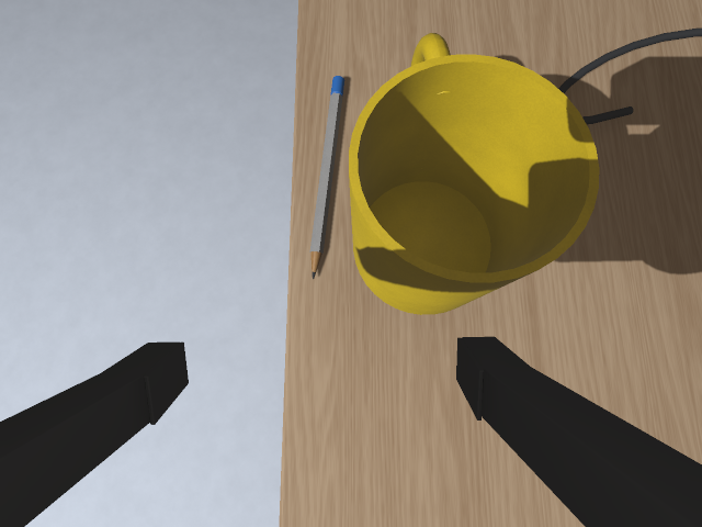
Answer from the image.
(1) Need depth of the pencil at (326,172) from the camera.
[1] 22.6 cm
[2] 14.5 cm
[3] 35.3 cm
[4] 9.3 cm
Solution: [1]
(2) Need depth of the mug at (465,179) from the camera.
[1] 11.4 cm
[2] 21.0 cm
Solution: [2]
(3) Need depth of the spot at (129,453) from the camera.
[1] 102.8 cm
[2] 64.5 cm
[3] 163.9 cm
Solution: [1]
